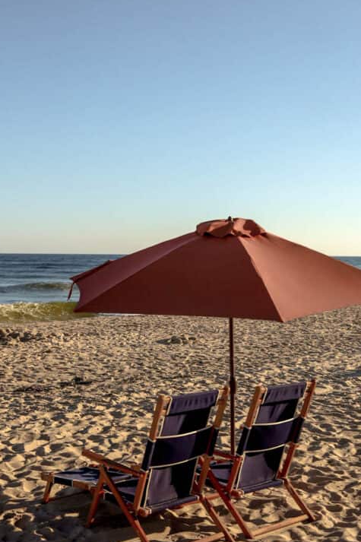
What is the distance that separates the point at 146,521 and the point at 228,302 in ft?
5.77

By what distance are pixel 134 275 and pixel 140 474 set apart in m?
1.17

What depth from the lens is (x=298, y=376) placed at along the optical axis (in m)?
9.55

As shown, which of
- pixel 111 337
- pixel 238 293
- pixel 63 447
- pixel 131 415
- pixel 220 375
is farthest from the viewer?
pixel 111 337

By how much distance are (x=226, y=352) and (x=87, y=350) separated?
285 cm

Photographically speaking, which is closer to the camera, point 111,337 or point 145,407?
point 145,407

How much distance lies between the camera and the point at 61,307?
981 inches

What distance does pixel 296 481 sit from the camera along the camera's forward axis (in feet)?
16.5

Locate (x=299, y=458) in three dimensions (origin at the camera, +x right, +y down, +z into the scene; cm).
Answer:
(103, 163, 559)

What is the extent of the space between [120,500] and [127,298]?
123cm

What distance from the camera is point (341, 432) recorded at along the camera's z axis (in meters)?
6.35

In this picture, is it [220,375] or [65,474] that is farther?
[220,375]

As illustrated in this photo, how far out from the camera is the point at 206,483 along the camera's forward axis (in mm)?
4295

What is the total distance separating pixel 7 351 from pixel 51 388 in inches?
171

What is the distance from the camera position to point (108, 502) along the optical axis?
4.43 meters

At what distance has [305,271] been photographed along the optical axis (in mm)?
4046

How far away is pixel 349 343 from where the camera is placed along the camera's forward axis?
42.8ft

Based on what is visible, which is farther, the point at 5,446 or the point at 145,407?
the point at 145,407

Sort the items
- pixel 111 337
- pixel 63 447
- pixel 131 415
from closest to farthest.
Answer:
1. pixel 63 447
2. pixel 131 415
3. pixel 111 337

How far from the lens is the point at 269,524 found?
4.29m

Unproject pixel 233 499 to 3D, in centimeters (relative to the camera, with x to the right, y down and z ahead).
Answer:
(39, 167, 471)

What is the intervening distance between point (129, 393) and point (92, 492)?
427 cm

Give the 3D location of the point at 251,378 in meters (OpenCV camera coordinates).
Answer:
(1.04, 1.57, 9.35)
